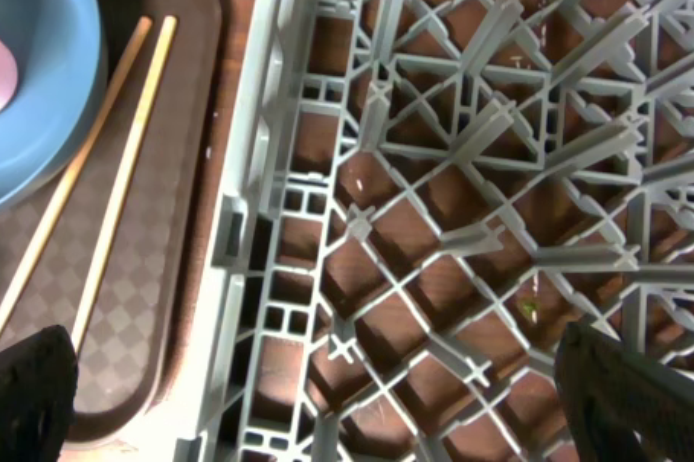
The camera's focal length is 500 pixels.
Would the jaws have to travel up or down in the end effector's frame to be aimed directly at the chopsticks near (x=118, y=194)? down
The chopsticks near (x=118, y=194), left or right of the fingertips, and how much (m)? 0.116 m to the left
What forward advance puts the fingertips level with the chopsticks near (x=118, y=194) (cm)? ~20.2 cm
